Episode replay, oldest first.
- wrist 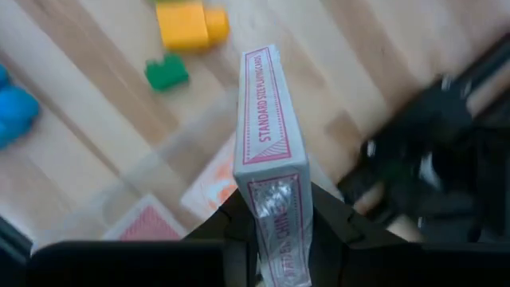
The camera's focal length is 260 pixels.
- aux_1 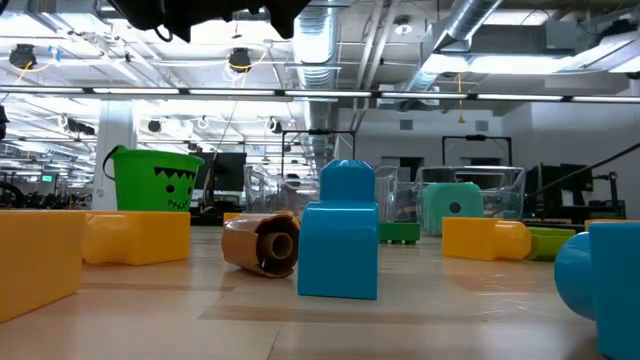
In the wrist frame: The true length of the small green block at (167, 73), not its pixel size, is 3.3 centimetres.
